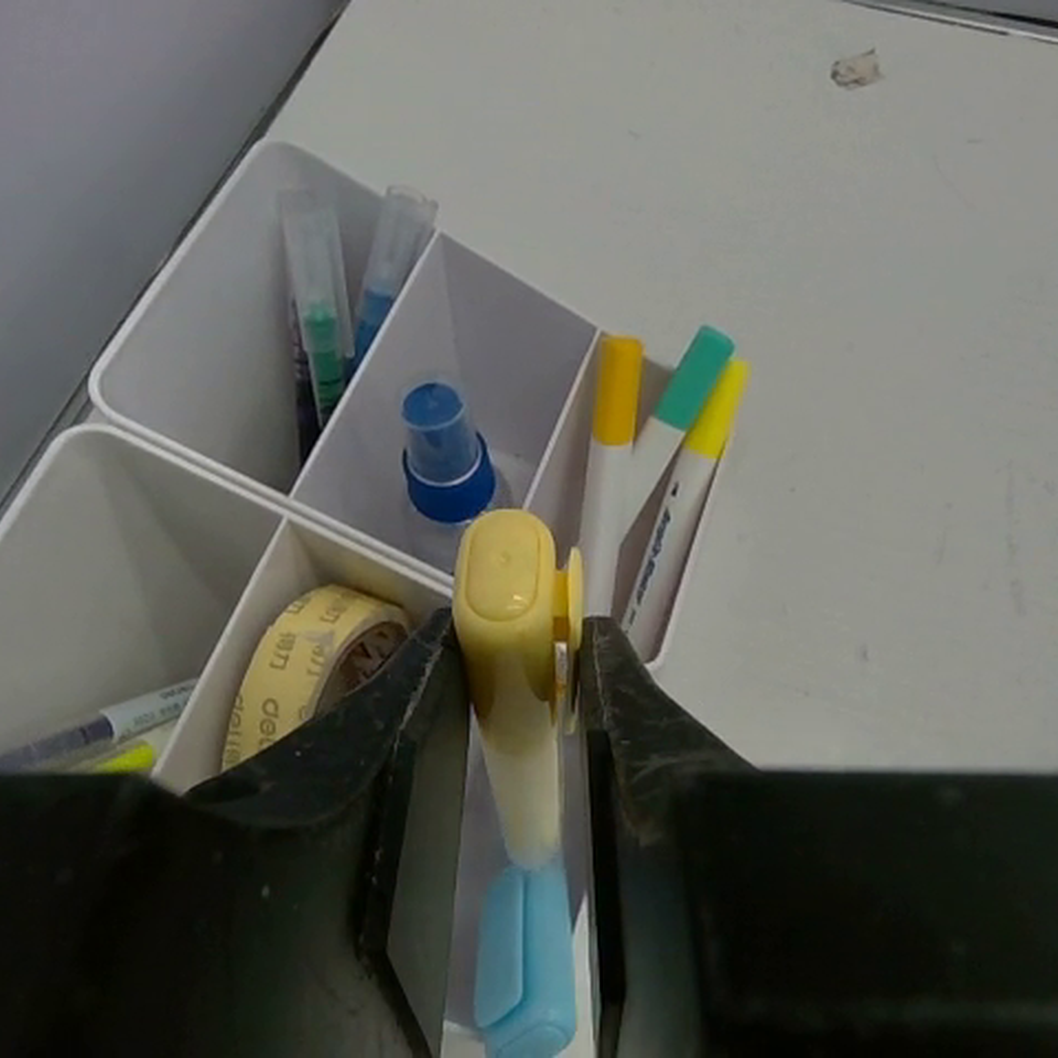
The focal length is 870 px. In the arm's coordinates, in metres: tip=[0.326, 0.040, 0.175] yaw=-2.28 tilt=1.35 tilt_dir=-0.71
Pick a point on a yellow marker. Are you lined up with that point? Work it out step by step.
Yellow marker: at (519, 616)
Where the gripper would land if lowered vertically: (527, 634)
Error right in the image: about -0.001 m
Error up in the image: about -0.006 m, ignoring height (the point only appears above the landing spot because of the viewpoint)
Image right, in the arm's axes = (cos(yaw), sin(yaw)) = (cos(-2.28), sin(-2.28)) = (-0.651, -0.759)
Image up, in the arm's axes = (-sin(yaw), cos(yaw)) = (0.759, -0.651)
Move = error right * image right + error up * image up = -0.001 * (-0.651, -0.759) + (-0.006) * (0.759, -0.651) = (-0.004, 0.005) m
Target = tip + move = (0.326, 0.040) + (-0.004, 0.005) = (0.322, 0.045) m
Distance to move = sqrt((-0.004)^2 + 0.005^2) = 0.006 m
Lined up (within 0.02 m)? 0.006 < 0.02, so yes
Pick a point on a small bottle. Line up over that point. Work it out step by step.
Small bottle: at (455, 483)
Where the gripper would land if lowered vertically: (527, 634)
Error right in the image: about -0.020 m
Error up in the image: about 0.057 m
Image right, in the arm's axes = (cos(yaw), sin(yaw)) = (cos(-2.28), sin(-2.28)) = (-0.651, -0.759)
Image up, in the arm's axes = (-sin(yaw), cos(yaw)) = (0.759, -0.651)
Move = error right * image right + error up * image up = -0.020 * (-0.651, -0.759) + 0.057 * (0.759, -0.651) = (0.056, -0.022) m
Target = tip + move = (0.326, 0.040) + (0.056, -0.022) = (0.382, 0.018) m
Distance to move = sqrt(0.056^2 + (-0.022)^2) = 0.060 m
Lined up already (within 0.02 m)? 0.060 >= 0.02, so no
